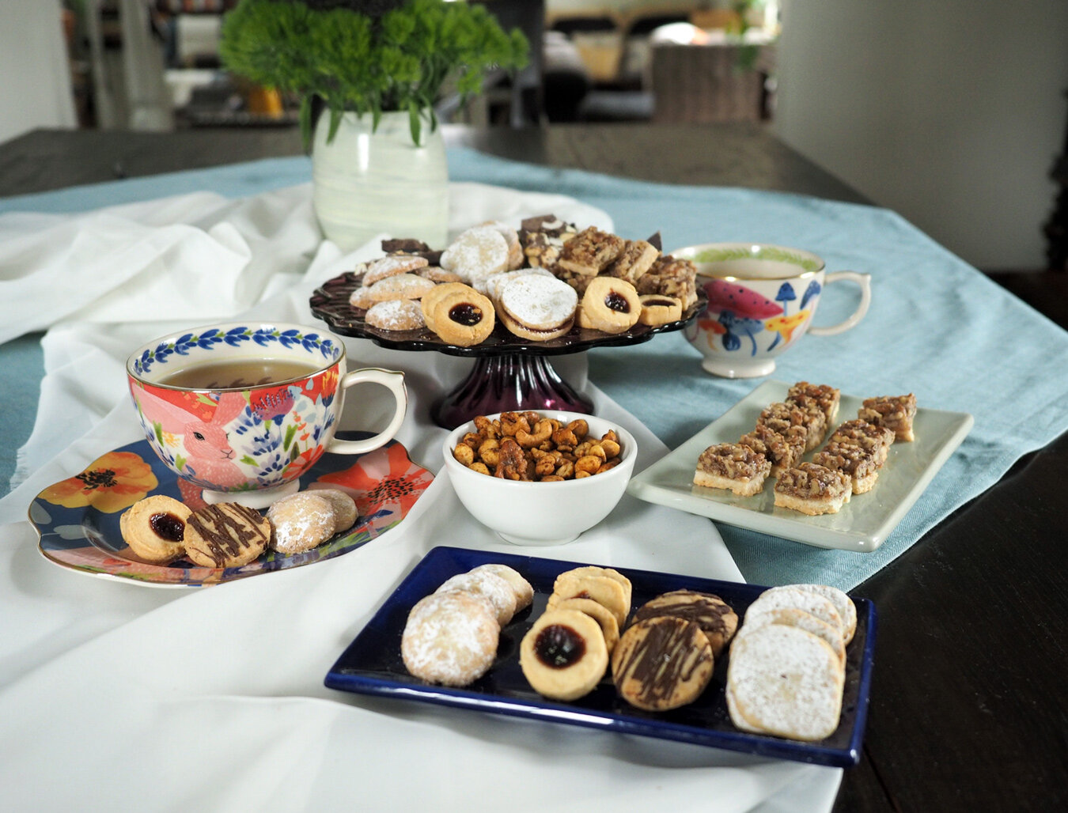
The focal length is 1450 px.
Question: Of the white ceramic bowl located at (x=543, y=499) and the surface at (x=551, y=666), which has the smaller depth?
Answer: surface at (x=551, y=666)

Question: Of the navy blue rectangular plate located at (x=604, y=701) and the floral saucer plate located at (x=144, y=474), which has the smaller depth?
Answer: navy blue rectangular plate

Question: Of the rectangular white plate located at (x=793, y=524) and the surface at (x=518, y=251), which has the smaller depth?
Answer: rectangular white plate located at (x=793, y=524)

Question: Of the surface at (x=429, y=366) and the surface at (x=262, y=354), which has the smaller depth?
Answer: surface at (x=262, y=354)

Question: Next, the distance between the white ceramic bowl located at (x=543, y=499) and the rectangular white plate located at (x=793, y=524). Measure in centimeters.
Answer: 12.6

